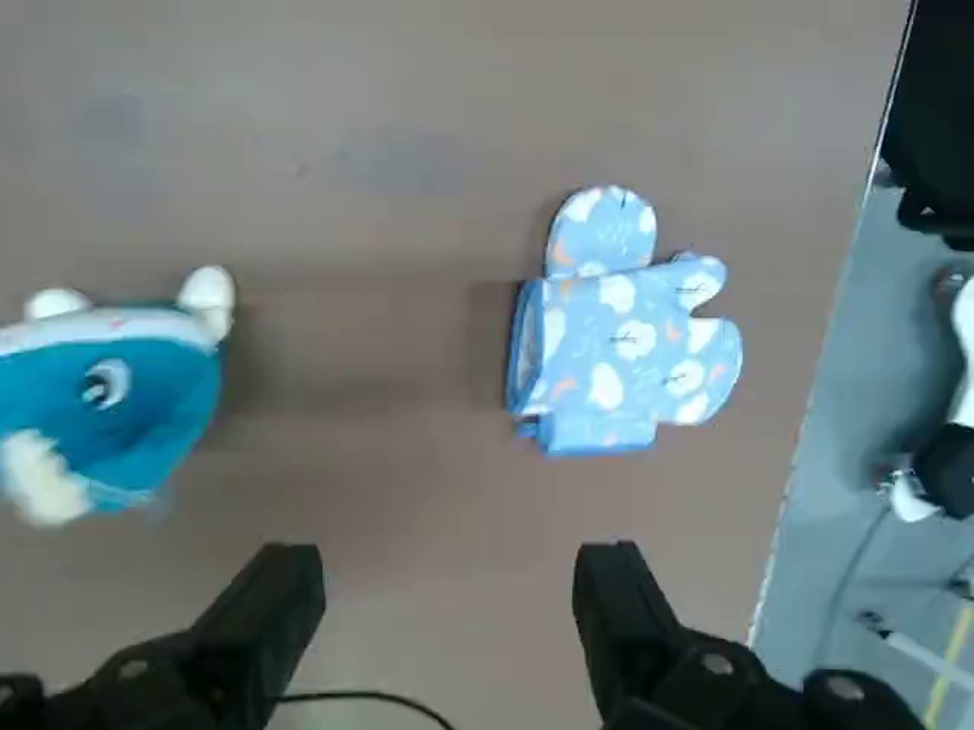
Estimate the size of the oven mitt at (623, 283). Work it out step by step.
True span ≈ 26.0 cm
Edge pixels: (623, 190), (623, 449)
Span in pixels = 449 − 190 = 259 px
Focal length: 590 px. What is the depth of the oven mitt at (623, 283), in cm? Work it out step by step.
Distance from the camera = focal length × true span / span in pixels = 590 × 26.0 / 259 = 59.2 cm
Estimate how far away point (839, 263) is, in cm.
65.2
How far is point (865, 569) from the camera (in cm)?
210.7
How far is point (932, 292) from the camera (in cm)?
176.9
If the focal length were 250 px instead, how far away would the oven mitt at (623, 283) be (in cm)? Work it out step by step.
Distance from the camera = focal length × true span / span in pixels = 250 × 26.0 / 259 = 25.1 cm
